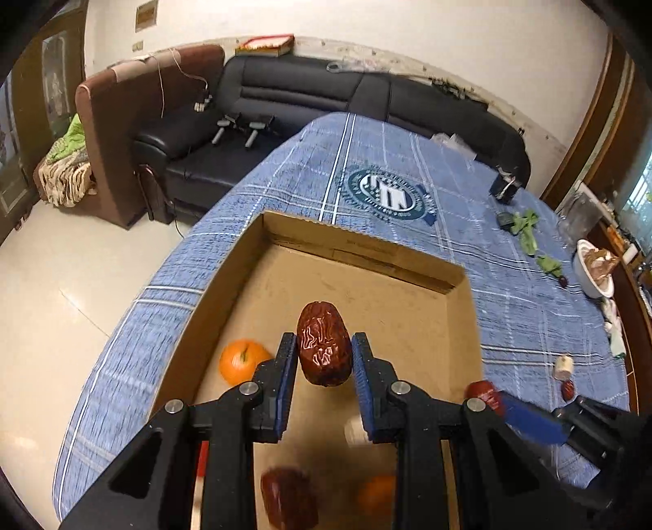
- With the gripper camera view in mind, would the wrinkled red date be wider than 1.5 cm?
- Yes
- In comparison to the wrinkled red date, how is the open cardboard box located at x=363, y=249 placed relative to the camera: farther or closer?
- Farther
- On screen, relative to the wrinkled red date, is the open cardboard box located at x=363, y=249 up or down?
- Up
